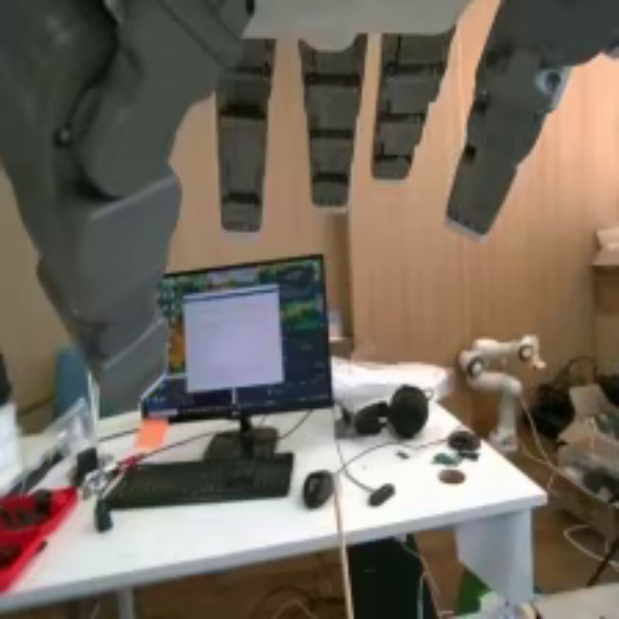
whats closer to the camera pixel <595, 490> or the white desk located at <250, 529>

The white desk located at <250, 529>

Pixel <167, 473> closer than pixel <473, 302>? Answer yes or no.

Yes

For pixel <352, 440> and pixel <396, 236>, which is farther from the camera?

Pixel <396, 236>

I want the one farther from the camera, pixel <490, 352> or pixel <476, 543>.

Pixel <490, 352>

